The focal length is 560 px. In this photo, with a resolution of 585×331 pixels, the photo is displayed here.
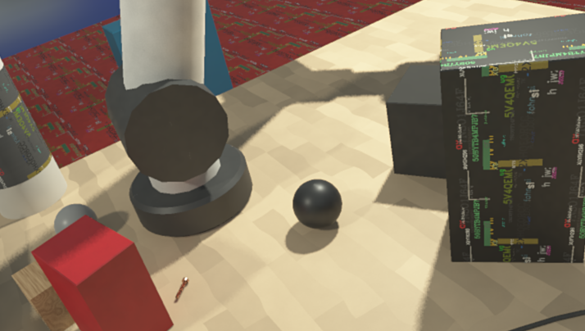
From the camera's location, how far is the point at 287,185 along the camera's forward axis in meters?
0.546

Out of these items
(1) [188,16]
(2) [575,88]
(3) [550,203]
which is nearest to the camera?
(2) [575,88]

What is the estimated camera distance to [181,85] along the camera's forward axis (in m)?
0.448

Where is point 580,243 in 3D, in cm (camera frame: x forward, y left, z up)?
(38.4, -19.8, -5.4)

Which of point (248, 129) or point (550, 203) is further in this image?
point (248, 129)

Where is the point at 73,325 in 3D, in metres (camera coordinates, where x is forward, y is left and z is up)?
(0.445, 0.177, -0.129)

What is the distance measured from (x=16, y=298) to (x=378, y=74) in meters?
0.475

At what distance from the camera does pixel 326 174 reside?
549mm

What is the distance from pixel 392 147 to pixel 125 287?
0.262 m

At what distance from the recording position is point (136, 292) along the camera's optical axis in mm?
388

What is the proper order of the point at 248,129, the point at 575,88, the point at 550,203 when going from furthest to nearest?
the point at 248,129
the point at 550,203
the point at 575,88

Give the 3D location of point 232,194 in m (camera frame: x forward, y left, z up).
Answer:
(0.510, 0.055, -0.027)

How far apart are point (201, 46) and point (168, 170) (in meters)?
0.109

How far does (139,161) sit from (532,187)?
30.0cm

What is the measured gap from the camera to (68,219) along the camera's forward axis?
1.675 ft

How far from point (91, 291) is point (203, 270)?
122 mm

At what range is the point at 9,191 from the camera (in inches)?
22.74

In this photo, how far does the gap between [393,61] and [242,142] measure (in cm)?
23.8

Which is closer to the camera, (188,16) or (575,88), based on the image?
(575,88)

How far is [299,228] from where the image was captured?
489 mm

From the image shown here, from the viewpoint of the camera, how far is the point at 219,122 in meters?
0.477

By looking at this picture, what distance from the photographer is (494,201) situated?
0.379m
